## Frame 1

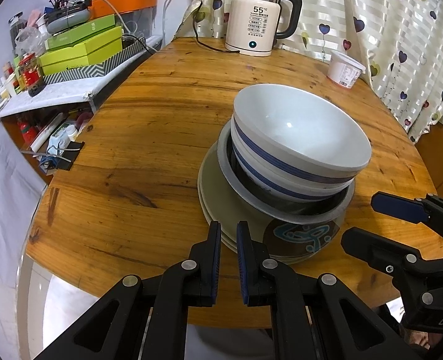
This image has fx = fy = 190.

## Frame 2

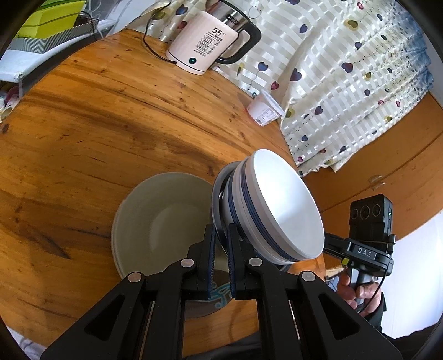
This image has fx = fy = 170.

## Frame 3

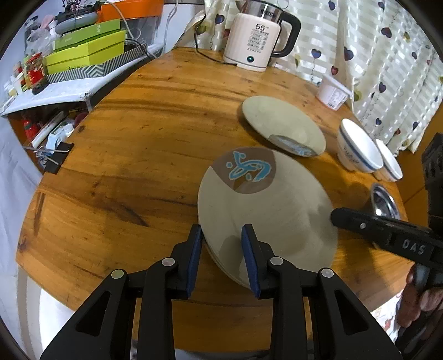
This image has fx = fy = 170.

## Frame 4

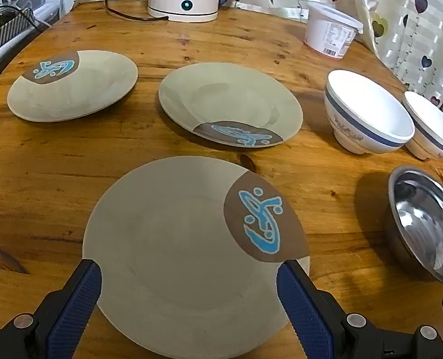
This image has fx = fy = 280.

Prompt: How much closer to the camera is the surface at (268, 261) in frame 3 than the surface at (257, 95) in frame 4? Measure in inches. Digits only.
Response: 8.9

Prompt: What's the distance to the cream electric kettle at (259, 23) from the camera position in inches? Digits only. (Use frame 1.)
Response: 14.7

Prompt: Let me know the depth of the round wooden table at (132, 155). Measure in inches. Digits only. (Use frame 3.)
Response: 6.8

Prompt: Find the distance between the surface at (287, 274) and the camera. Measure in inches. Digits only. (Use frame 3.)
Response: 2.6

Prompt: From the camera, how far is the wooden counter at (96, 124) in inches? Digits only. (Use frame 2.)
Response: 6.5

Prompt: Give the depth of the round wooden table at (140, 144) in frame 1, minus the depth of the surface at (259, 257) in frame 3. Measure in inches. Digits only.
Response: 5.8

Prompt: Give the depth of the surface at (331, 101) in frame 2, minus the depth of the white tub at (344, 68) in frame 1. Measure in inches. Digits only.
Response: 14.3

